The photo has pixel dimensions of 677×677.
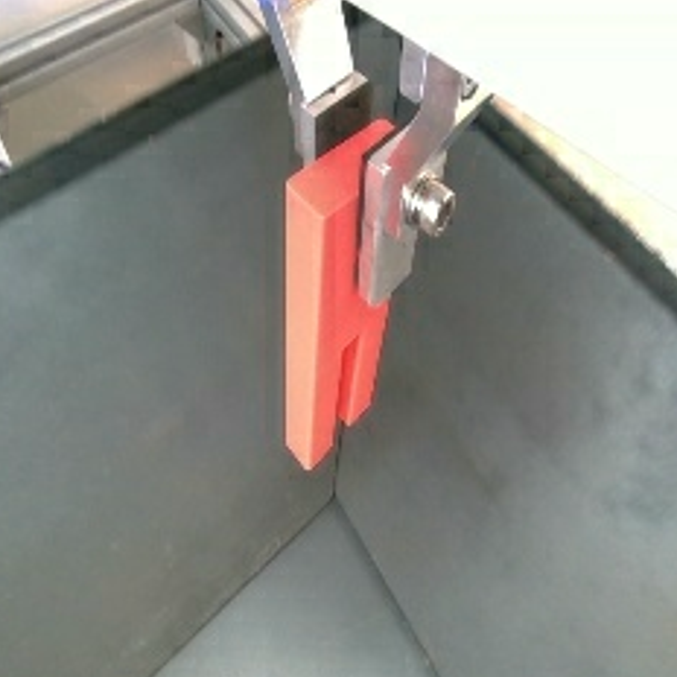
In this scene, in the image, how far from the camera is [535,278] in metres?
0.258

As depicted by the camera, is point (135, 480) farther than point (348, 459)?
No

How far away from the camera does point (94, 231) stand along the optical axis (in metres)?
0.231

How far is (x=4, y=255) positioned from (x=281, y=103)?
0.517 feet

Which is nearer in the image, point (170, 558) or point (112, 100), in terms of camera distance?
point (170, 558)

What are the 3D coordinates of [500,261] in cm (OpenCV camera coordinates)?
(9.4, -3.4, 26.9)

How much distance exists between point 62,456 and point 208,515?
0.283 ft

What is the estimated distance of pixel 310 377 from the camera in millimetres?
157

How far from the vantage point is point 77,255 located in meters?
0.229

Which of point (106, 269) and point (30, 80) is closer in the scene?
point (106, 269)

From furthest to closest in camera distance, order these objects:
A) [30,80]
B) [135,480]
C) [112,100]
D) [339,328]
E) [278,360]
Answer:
[112,100] > [30,80] > [278,360] > [135,480] > [339,328]

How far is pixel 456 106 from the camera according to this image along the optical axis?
4.09 inches

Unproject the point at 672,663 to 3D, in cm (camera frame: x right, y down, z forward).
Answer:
(16.0, 11.7, 22.1)

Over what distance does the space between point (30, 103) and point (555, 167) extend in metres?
0.752

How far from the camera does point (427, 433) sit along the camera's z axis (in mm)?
288

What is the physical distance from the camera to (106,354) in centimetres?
24.0

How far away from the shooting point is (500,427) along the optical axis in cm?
26.5

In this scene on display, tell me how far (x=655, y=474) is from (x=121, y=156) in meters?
0.294

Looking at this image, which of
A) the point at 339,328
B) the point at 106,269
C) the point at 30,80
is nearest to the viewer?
the point at 339,328

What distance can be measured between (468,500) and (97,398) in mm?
215

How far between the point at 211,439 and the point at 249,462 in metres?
0.028

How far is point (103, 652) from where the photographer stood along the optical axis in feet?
0.850

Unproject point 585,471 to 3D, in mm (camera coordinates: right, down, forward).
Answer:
(130, 53, 242)
